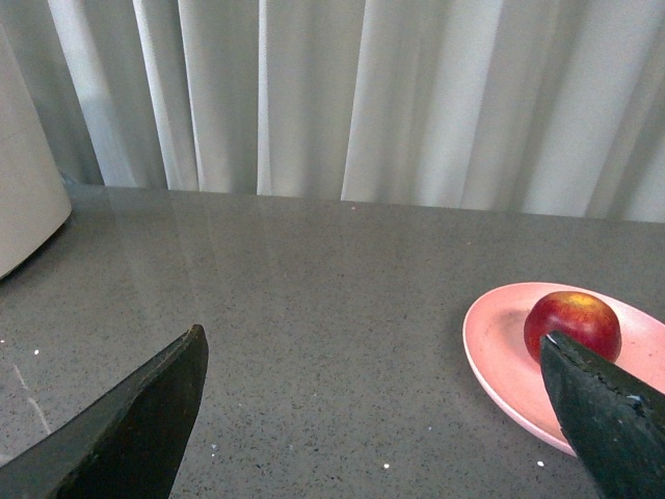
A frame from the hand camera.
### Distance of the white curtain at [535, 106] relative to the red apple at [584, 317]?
Measured point to point, the red apple at [584, 317] and the white curtain at [535, 106] are 0.402 metres apart.

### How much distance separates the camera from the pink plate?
The depth of the pink plate is 0.425 metres.

